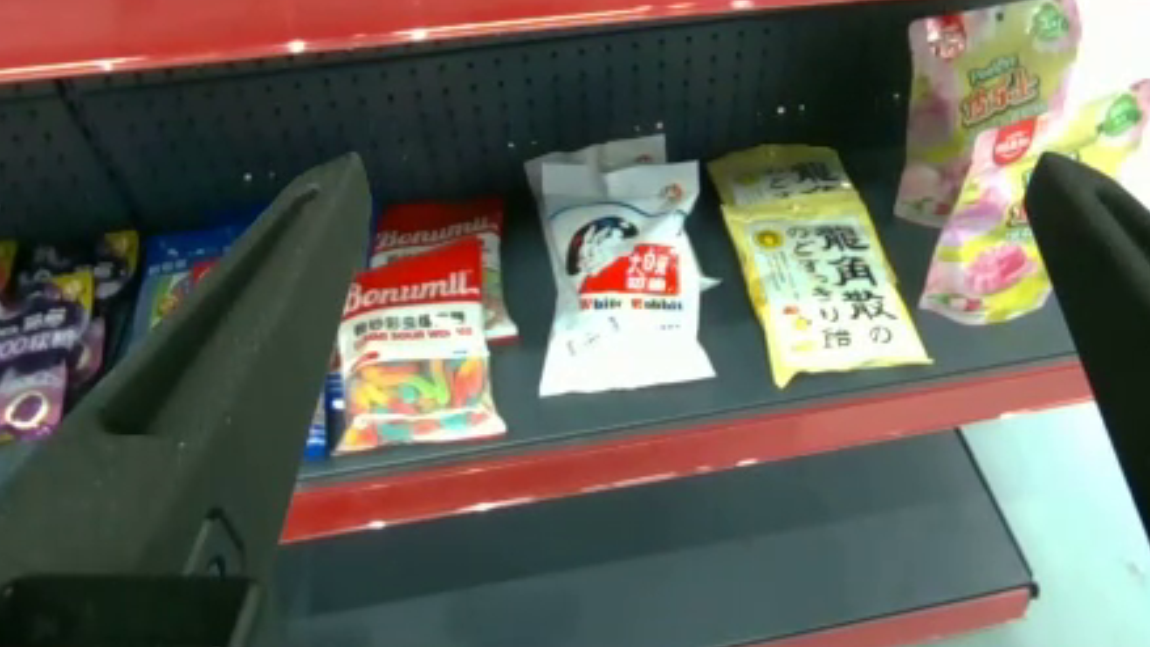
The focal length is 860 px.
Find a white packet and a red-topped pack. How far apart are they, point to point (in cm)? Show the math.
White packet: at (614, 213), depth ≈ 76.2 cm
Red-topped pack: at (423, 226), depth ≈ 82.2 cm
Gap in the image plane ≈ 18.4 cm
Depth gap = 82.2 - 76.2 = 6.0 cm
Straight-line distance = √(gap in the image plane² + depth gap²) = √(18.4² + 6.0²) = 19.4 cm
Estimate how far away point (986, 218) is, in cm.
68.4
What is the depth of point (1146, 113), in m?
0.674
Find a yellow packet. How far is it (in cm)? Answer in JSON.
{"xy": [829, 305], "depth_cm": 75.9}
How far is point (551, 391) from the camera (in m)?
0.704
